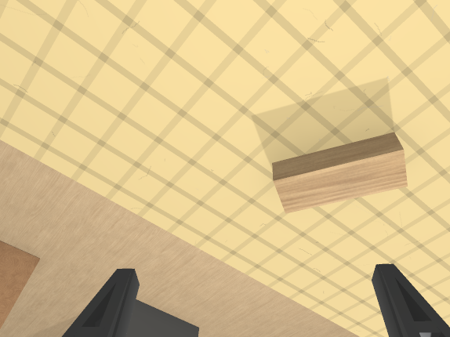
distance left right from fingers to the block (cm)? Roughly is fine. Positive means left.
-3

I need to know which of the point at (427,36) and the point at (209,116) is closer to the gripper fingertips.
point at (209,116)

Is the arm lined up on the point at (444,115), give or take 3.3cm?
No.

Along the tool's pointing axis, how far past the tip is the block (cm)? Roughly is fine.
4

